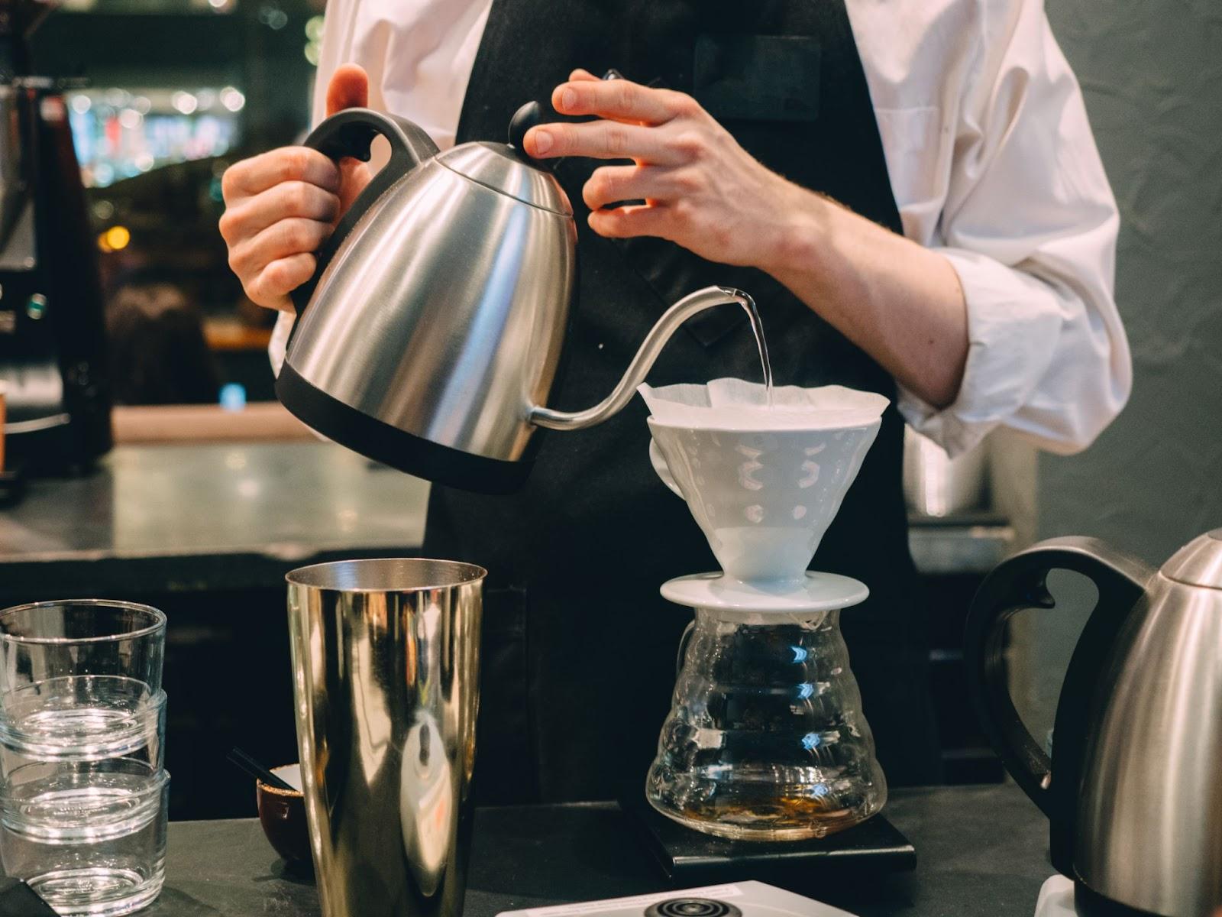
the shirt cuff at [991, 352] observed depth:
123.8 cm
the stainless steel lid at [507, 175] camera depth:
103.4 cm
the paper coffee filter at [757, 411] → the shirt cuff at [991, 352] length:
24.0 cm
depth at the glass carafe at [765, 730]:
107.7 cm
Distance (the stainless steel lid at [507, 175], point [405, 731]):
28.8 cm
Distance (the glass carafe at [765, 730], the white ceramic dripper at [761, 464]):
14.7 cm
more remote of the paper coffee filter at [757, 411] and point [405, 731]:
the paper coffee filter at [757, 411]
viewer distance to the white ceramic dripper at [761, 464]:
102.4 cm
